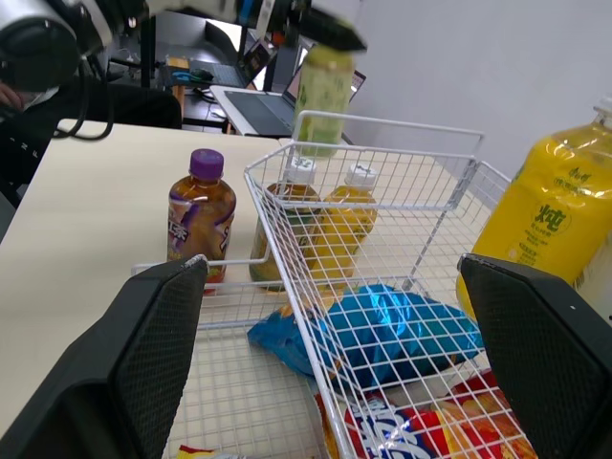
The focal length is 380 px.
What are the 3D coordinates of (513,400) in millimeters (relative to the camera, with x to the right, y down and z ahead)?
(44, 36, 79)

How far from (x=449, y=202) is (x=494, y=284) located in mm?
306

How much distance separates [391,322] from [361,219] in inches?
5.24

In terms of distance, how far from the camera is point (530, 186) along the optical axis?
21.2 centimetres

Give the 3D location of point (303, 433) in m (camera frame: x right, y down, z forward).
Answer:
(-0.003, 0.162, 0.298)

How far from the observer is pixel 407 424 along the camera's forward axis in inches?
9.40

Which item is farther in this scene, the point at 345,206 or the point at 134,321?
the point at 345,206

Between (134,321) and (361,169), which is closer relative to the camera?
(134,321)

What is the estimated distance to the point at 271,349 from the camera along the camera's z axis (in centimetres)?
33.6

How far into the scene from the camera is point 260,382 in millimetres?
327

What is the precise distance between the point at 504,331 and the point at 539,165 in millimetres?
163

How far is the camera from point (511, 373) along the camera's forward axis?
0.260ft

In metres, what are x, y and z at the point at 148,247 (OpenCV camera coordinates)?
(-0.185, 0.019, 0.436)

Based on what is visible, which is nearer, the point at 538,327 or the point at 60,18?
the point at 538,327

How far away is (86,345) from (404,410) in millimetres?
235

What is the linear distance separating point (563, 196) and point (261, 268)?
0.283 meters

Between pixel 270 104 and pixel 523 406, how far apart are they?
126.3 cm

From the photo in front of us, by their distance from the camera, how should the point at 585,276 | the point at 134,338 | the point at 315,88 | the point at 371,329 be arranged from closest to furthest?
1. the point at 134,338
2. the point at 585,276
3. the point at 371,329
4. the point at 315,88

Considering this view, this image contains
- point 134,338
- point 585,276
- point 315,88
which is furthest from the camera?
point 315,88

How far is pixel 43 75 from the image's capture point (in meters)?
0.284

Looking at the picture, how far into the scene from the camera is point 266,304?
1.308 ft

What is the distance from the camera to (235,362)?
0.339m

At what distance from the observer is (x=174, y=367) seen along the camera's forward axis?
0.253 ft
